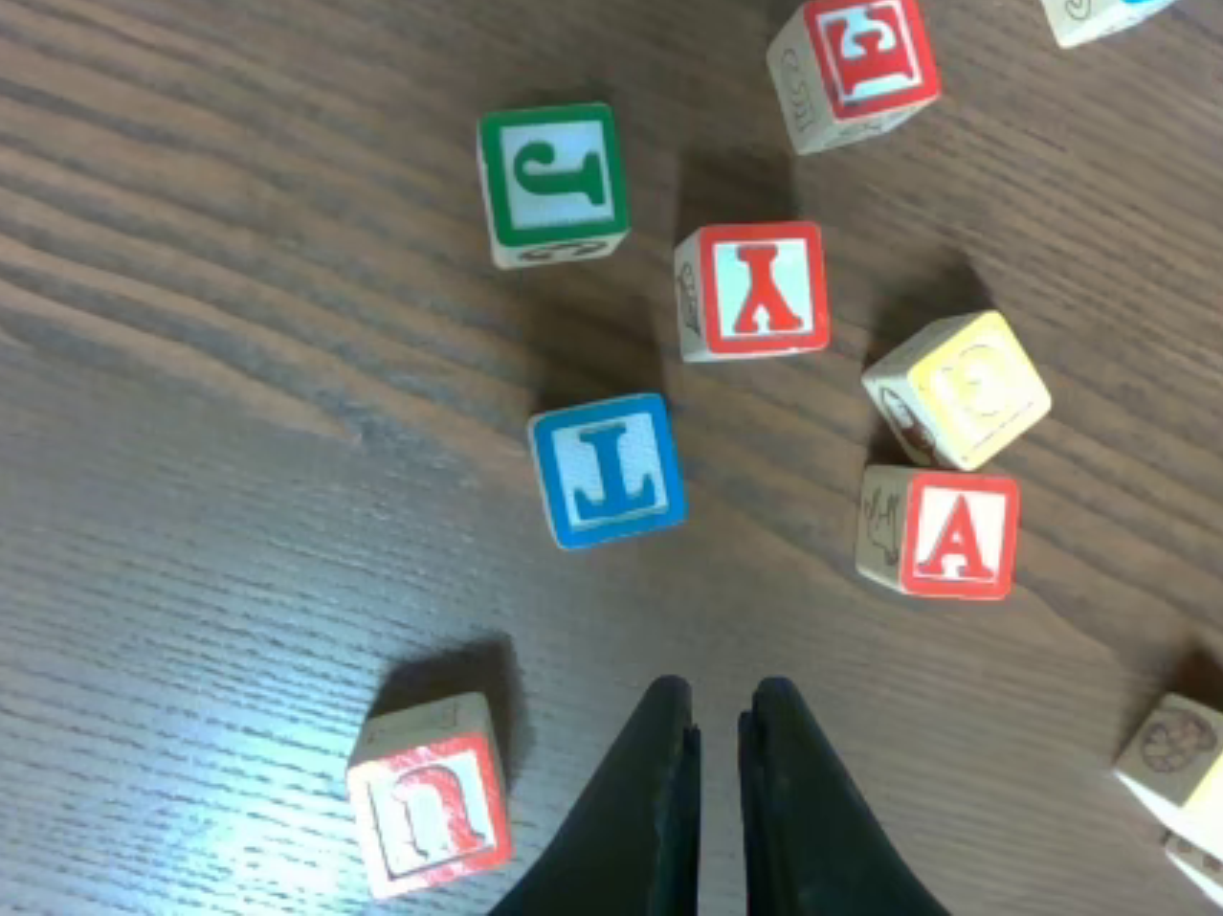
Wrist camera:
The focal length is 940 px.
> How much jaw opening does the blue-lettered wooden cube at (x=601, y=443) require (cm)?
3.1 centimetres
